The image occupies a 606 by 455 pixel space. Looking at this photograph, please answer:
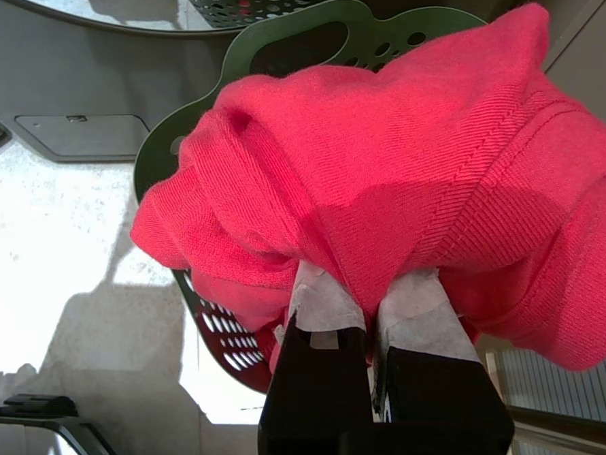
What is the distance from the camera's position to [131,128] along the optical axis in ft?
2.05

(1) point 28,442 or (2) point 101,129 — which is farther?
(2) point 101,129

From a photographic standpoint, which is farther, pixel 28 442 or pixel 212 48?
pixel 212 48

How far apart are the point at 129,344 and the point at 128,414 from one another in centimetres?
9.5

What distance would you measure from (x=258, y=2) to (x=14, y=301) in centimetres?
56.2

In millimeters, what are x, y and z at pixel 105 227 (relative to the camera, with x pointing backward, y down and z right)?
(-705, 0, -311)

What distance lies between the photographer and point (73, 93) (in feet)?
1.79

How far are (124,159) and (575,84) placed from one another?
67.7 centimetres

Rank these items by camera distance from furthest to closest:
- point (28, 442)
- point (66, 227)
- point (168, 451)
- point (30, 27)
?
1. point (66, 227)
2. point (168, 451)
3. point (30, 27)
4. point (28, 442)

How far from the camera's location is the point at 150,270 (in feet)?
2.25

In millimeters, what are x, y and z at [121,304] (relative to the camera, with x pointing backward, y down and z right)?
(-668, 114, -270)

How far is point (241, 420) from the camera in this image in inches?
24.20

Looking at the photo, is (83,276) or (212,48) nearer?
(212,48)

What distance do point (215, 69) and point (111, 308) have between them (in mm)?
384

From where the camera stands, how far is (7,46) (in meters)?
0.47

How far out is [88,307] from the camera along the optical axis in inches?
26.21

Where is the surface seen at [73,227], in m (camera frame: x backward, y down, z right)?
(-0.704, -0.001, -0.359)

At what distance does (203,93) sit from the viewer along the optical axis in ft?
1.82

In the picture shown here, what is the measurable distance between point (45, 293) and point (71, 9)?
43.1cm

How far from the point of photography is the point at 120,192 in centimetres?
72.4

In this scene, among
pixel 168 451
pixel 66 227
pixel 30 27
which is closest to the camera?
pixel 30 27

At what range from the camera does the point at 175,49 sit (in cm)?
47.3

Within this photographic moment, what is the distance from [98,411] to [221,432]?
17.2 cm
